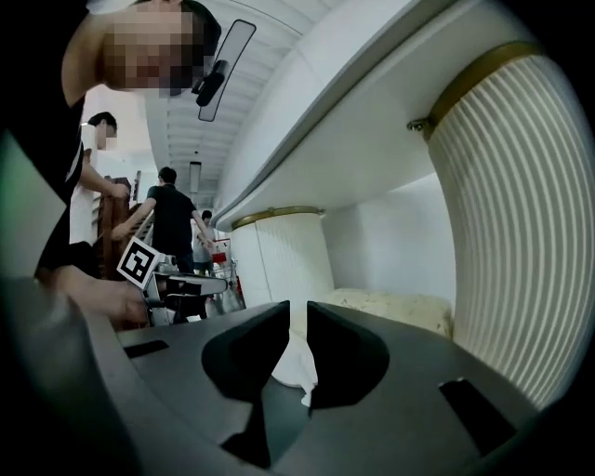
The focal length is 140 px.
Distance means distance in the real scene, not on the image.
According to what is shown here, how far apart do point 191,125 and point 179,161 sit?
33.48 inches

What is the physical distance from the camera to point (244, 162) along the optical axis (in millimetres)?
1639

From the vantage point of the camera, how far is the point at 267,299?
444 mm

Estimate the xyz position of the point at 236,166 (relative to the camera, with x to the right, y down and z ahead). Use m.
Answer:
(-0.920, -1.020, 1.874)

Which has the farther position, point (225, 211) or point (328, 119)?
point (225, 211)

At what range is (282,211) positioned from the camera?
468 millimetres

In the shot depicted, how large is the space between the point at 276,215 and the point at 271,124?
1.180m

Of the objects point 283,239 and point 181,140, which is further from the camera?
point 181,140

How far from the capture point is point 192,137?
5.146 ft

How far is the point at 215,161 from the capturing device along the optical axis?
225.5 cm

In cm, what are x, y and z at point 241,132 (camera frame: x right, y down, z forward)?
(-82.1, -148.0, 167.4)

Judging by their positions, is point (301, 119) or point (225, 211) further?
point (225, 211)

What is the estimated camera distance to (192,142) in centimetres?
166.6

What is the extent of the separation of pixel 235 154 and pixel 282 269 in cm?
217.0

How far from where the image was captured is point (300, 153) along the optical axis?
220 mm

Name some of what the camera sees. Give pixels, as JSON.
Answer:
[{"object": "cushion", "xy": [395, 308]}, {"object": "ribbed pedestal", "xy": [521, 243]}]

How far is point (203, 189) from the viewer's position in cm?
293.9

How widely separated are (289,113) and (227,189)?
1.917 m
